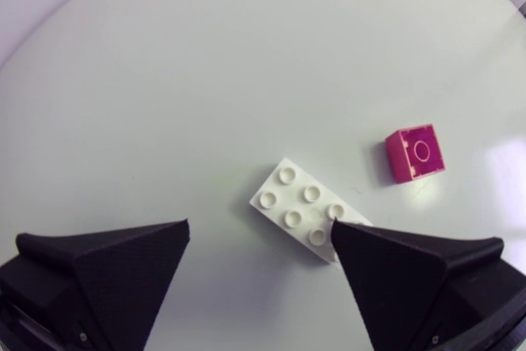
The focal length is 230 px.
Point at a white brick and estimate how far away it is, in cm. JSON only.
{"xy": [299, 199], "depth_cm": 11.8}
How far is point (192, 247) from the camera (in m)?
0.135
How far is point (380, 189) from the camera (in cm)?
13.4
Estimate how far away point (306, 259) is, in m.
0.130
